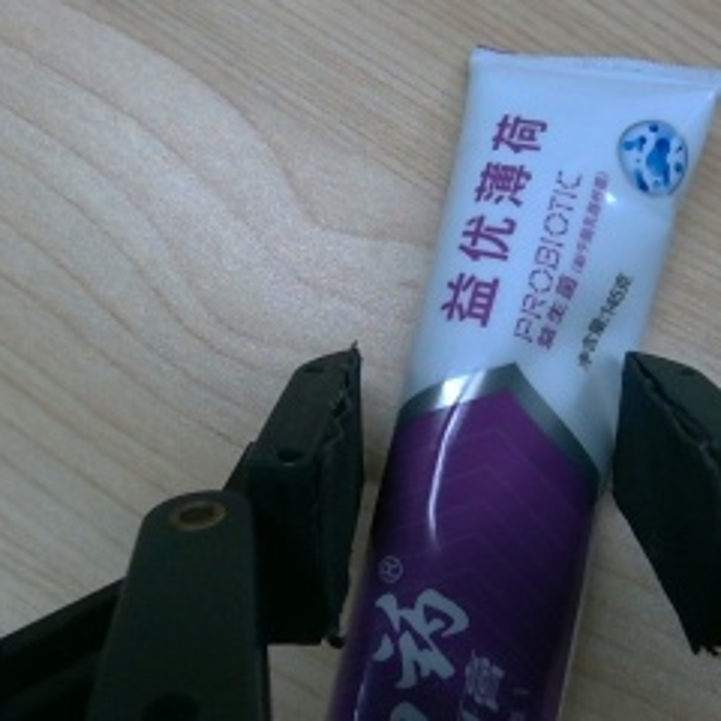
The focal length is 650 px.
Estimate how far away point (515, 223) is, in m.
0.101
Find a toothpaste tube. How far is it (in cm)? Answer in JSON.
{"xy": [584, 127], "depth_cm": 10.6}
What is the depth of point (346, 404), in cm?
9.0
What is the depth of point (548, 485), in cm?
9.7
